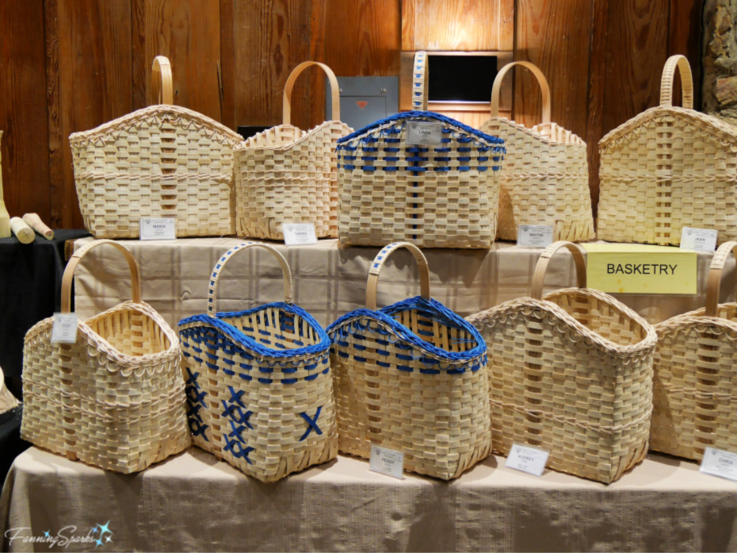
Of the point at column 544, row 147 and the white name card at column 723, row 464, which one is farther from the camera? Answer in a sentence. Of the pair the white name card at column 723, row 464 and the point at column 544, row 147, the one farther out is the point at column 544, row 147.
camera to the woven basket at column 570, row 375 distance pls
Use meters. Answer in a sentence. The camera is separated from the woven basket at column 570, row 375 by 1.600 m.
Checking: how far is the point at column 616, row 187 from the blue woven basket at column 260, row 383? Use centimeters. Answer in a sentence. The blue woven basket at column 260, row 383 lies at a distance from the point at column 616, row 187 of about 97.9 cm.
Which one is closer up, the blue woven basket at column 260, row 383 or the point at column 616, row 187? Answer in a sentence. For the blue woven basket at column 260, row 383 versus the point at column 616, row 187, closer to the camera is the blue woven basket at column 260, row 383.
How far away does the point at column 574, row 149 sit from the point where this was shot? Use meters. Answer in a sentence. From the lens, the point at column 574, row 149 is about 1.902 m away.
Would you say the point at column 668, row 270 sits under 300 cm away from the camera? yes
